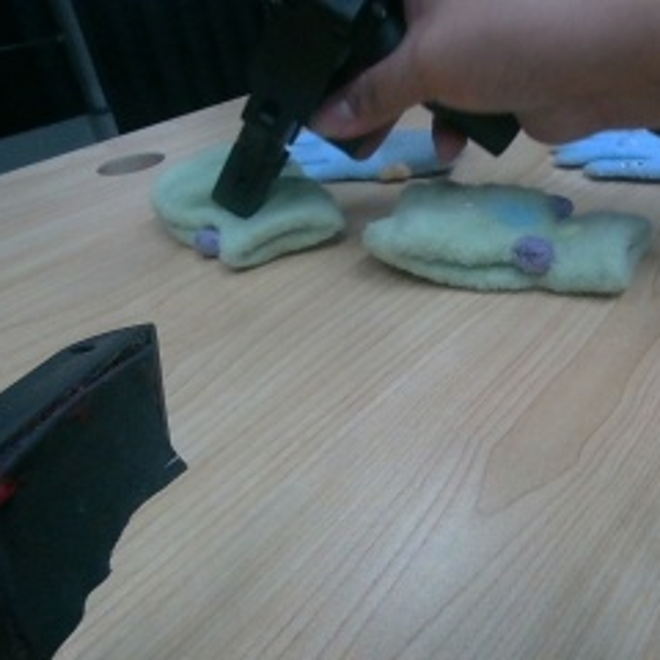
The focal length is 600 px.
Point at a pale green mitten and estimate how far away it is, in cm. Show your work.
Location: (477, 237)
Endpoints: (364, 231), (647, 245)
Size in the image = sqrt((647 - 364)**2 + (245 - 231)**2) = 283 px
Physical size ~ 12.0 cm
Distance = focal length * physical size / size in the image = 600 * 12.0 / 283 = 25.4 cm
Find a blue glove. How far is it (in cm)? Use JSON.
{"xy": [614, 155], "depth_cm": 34.5}
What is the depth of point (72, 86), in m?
1.508
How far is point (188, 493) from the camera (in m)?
0.174
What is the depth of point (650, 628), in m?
0.131
